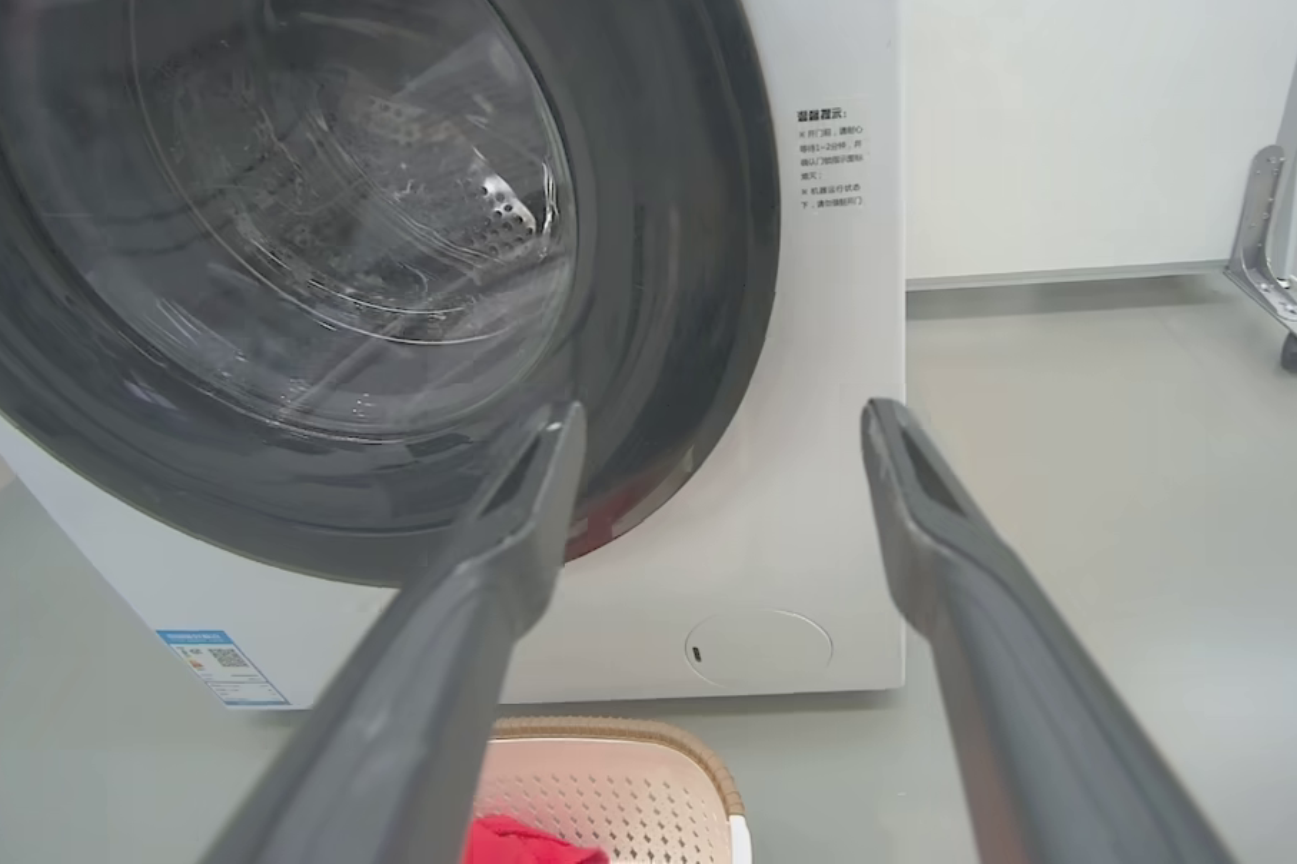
[request] How far does the camera sit from the label near column 834, row 136, in m?
[reply] 0.333 m
[request] Let me know the length of the label near column 834, row 136. Give it in m.
[reply] 0.052 m
[request] Do you know how wide the label near column 834, row 136 is, in m?
[reply] 0.035 m
[request] Depth to the basket, please. Give it in m.
[reply] 0.467 m
